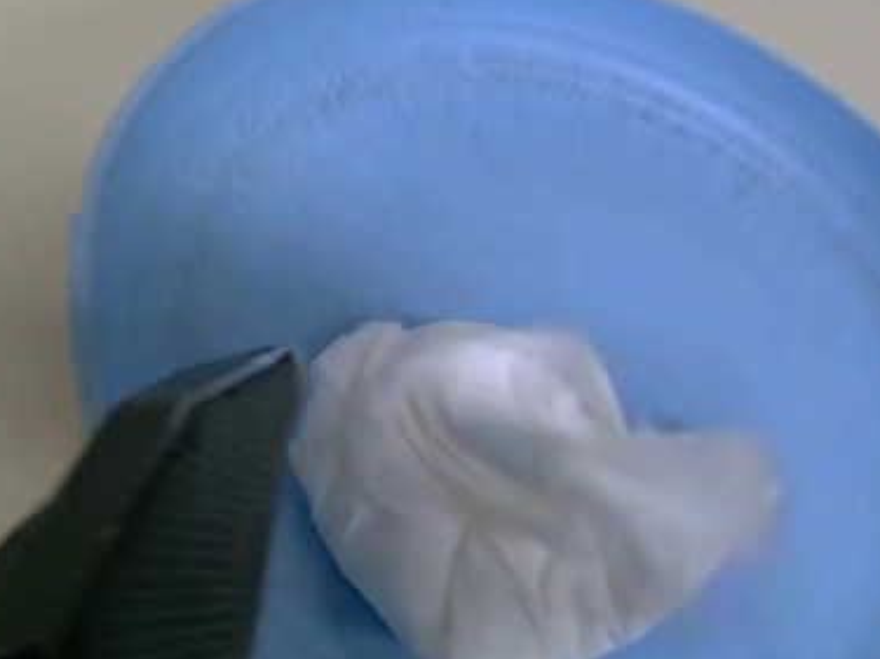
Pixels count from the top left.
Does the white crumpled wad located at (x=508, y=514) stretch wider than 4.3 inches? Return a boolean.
False
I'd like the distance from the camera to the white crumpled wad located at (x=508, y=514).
5.5 inches.
